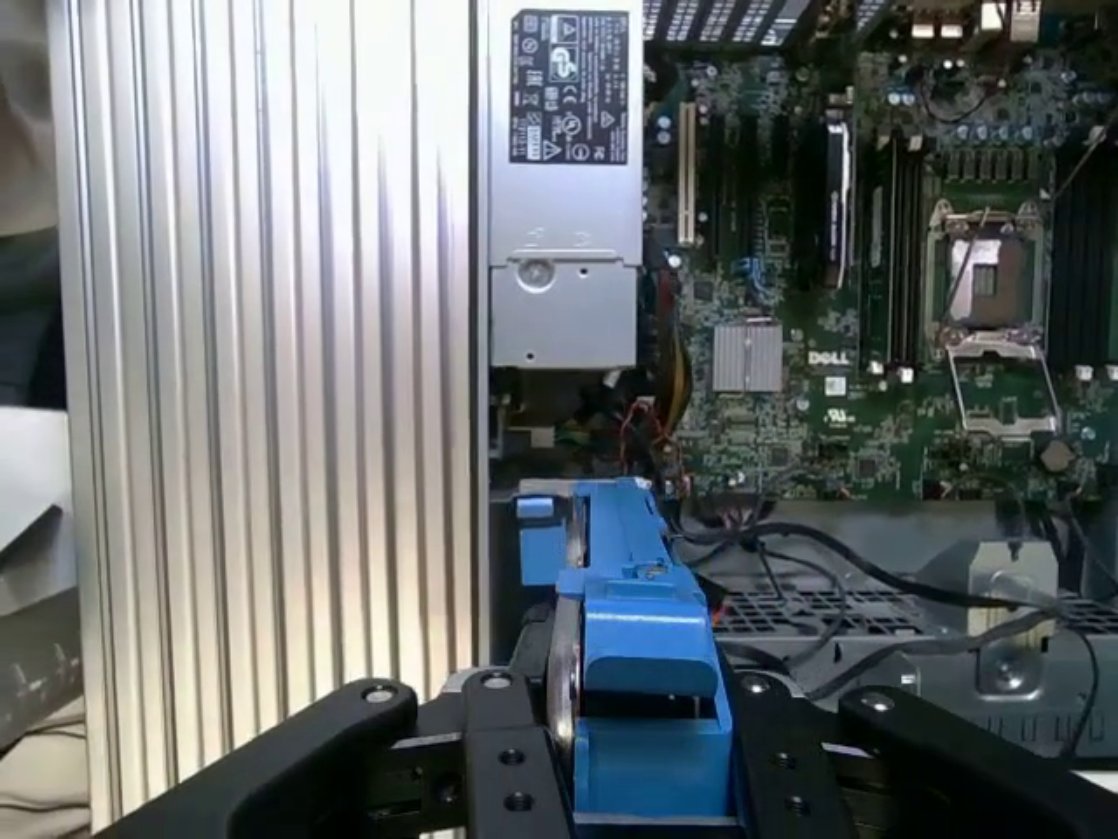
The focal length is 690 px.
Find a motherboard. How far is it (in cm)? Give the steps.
Position in the image: (930, 362)
Opposite edges: (879, 53), (884, 498)
Span in the image = √((884 − 879)² + (498 − 53)²) = 445 px
Actual span ≈ 28.5 cm
Depth = focal length × actual span / span in the image = 690 × 28.5 / 445 = 44.2 cm
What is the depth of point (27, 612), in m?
0.490
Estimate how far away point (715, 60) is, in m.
0.431
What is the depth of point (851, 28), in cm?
37.5
